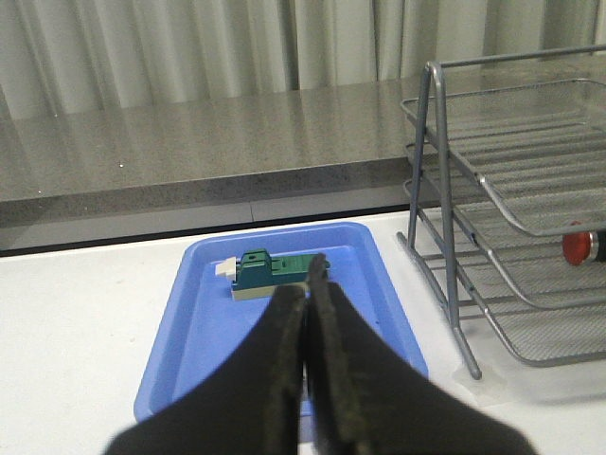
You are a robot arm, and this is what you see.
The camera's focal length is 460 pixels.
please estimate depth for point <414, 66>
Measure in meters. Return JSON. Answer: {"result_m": 1.29}
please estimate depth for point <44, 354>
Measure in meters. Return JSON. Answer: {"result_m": 0.53}
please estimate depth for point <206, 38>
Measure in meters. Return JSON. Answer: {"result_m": 1.26}
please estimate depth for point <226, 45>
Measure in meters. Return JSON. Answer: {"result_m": 1.23}
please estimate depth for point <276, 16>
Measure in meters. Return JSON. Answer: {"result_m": 1.20}
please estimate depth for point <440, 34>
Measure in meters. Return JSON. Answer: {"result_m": 1.31}
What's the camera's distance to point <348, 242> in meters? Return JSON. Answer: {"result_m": 0.67}
